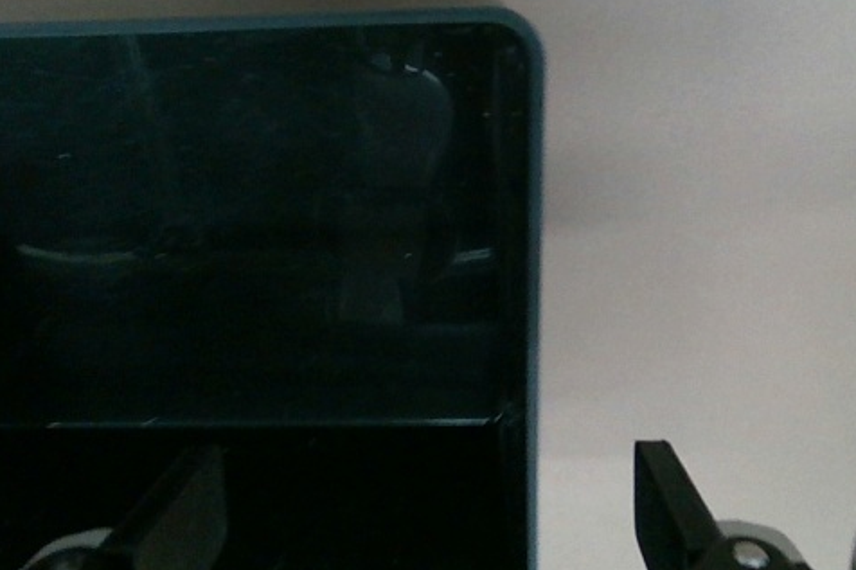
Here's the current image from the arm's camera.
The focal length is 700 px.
Question: Give me the in-plane correction for aiming the gripper at the box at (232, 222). A rough figure will do.
Answer: left by 10cm, up by 3cm

Question: How far is it, along the gripper's heading, from the fingertips to the box? A rough figure will do.
Answer: 16cm

